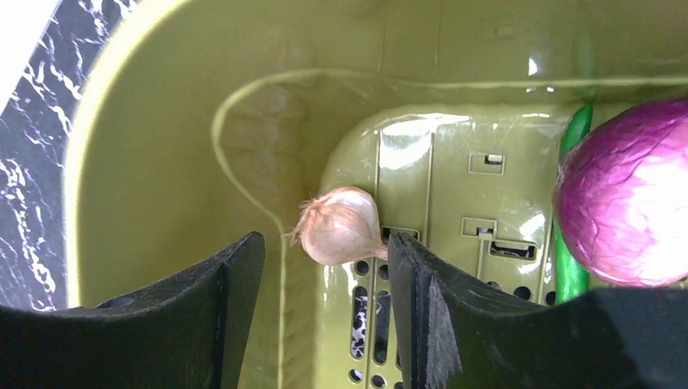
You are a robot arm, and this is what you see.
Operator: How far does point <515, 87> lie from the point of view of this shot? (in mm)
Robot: 151 mm
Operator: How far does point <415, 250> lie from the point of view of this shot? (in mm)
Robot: 114 mm
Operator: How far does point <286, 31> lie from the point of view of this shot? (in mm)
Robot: 98 mm
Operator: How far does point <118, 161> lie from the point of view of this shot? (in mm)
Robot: 106 mm
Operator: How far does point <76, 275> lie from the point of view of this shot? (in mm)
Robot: 105 mm
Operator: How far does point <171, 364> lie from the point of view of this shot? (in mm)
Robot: 65 mm
